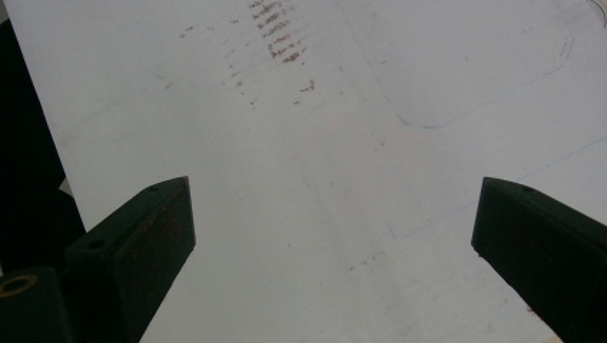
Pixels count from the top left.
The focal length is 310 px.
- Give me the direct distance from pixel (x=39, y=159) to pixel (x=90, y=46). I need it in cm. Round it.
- That's roughly 14 cm.
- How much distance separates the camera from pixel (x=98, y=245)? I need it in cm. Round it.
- Roughly 6 cm.
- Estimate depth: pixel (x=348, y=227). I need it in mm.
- Its depth is about 271 mm.
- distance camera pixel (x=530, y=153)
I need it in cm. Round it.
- Around 27 cm.
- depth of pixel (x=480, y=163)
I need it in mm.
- About 271 mm from the camera.
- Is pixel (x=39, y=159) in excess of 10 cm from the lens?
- Yes.
